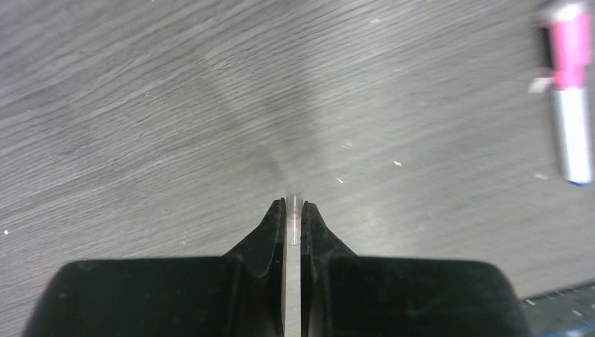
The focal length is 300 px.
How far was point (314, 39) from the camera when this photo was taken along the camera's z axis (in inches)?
5.44

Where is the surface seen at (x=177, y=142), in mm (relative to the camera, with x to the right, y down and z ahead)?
(-64, -15, 160)

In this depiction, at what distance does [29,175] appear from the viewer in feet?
0.537

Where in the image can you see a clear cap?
[293,199]

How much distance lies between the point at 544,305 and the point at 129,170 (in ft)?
1.103

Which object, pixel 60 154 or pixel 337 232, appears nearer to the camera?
pixel 60 154

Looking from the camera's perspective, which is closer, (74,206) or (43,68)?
(43,68)

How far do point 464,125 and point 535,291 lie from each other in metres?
0.183

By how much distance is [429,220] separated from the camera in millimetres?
200

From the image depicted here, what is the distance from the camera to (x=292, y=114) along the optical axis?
0.156m

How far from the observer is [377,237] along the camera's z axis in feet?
0.672

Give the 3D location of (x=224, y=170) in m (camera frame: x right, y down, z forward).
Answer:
(-0.041, 0.000, 0.170)

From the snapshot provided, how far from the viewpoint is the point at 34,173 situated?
0.163 meters

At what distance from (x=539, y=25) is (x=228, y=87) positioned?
0.493 feet

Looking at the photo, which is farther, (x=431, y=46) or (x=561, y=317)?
(x=561, y=317)

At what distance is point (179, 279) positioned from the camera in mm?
33

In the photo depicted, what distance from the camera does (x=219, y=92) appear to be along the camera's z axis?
0.485 feet

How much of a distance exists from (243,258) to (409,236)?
0.159 meters
